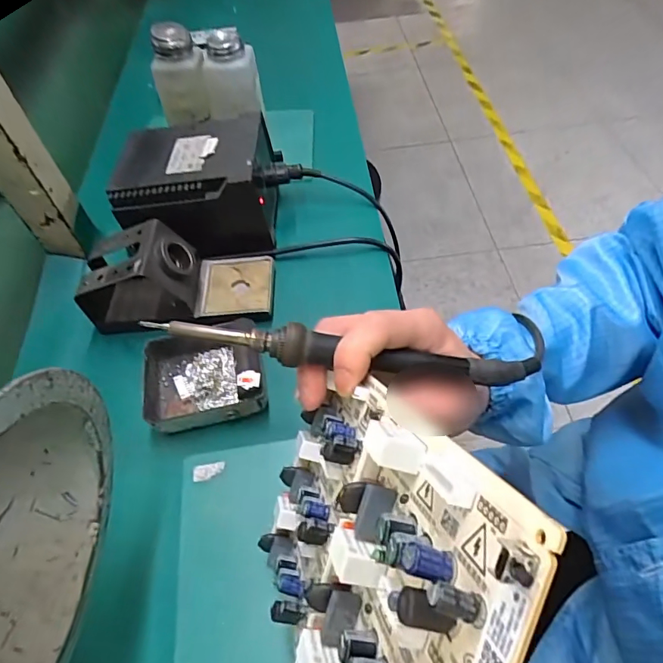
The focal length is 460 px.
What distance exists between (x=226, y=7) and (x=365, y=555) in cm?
113.0

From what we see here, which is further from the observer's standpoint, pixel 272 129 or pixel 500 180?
pixel 500 180

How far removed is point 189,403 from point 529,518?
318 millimetres

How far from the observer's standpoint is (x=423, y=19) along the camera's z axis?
2.340 metres

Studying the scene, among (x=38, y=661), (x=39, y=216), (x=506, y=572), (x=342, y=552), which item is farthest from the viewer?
(x=39, y=216)

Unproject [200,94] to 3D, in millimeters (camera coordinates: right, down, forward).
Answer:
(-145, -263, 510)

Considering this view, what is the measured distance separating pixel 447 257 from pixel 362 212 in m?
0.992

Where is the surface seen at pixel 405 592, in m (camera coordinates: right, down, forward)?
(0.020, 0.069, 0.122)

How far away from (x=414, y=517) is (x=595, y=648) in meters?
0.314

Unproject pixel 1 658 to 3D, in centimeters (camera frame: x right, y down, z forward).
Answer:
(-15.9, 15.8, 22.2)

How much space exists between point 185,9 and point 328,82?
398 mm

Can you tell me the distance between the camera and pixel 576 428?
454mm

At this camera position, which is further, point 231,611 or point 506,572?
point 231,611

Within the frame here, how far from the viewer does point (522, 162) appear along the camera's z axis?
63.58 inches

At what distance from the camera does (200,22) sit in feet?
3.269

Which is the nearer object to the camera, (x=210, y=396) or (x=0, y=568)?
(x=0, y=568)

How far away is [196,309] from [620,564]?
1.186 feet

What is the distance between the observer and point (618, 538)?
0.914 ft

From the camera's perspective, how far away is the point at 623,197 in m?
1.521

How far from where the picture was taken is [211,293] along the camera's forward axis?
43.1 centimetres

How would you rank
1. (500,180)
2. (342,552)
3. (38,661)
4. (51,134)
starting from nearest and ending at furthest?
(342,552) < (38,661) < (51,134) < (500,180)

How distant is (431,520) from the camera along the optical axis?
143 mm

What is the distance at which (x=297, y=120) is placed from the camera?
2.116 feet
